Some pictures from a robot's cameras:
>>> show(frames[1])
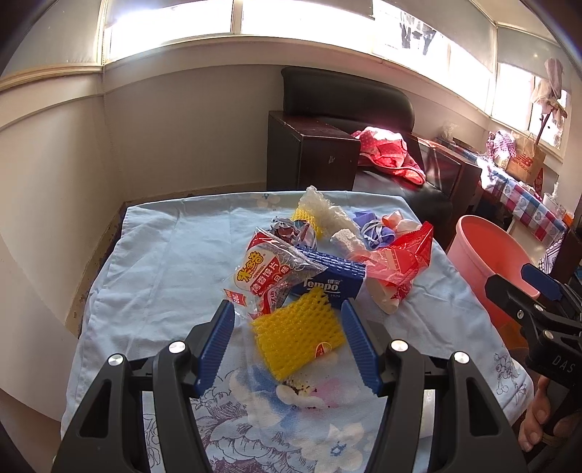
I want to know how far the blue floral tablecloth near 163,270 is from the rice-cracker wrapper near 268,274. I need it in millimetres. About 160 mm.
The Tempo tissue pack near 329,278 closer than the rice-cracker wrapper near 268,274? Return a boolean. False
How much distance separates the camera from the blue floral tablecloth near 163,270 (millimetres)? About 250 mm.
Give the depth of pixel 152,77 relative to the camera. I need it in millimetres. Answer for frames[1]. About 729 mm.
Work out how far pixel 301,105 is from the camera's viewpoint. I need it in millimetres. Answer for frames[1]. About 919 mm.
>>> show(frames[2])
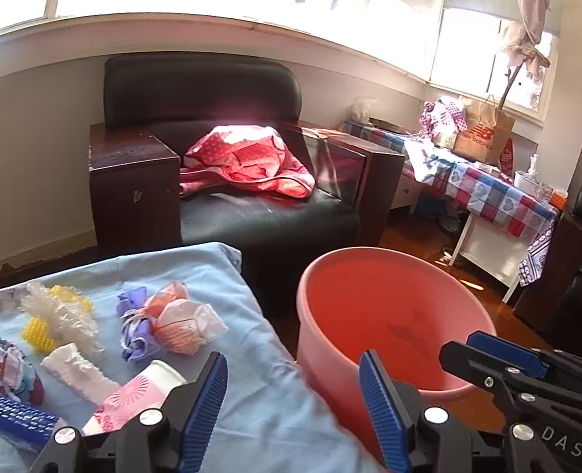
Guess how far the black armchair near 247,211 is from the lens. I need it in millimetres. About 802 mm.
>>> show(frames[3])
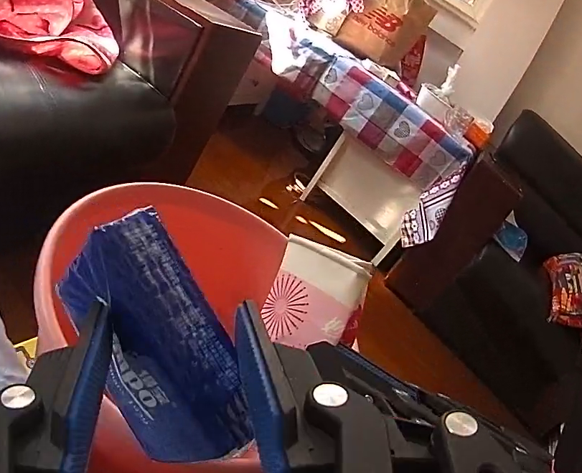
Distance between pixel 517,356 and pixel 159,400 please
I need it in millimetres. About 1481 mm.
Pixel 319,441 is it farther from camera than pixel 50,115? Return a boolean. False
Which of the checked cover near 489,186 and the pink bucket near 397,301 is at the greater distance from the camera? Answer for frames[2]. The checked cover.
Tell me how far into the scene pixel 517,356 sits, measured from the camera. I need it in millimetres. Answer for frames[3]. About 1307 mm.
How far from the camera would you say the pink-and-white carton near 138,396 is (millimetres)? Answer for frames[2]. About 169 mm.
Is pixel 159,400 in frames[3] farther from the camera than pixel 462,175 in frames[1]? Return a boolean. False
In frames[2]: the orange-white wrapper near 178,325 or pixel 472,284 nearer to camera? The orange-white wrapper near 178,325.
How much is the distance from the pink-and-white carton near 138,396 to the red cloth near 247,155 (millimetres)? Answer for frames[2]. About 856 mm.
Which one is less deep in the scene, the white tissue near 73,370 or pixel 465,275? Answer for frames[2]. The white tissue near 73,370.
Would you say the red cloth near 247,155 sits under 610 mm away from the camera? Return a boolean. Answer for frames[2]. False
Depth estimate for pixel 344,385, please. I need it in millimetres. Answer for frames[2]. About 225 mm.
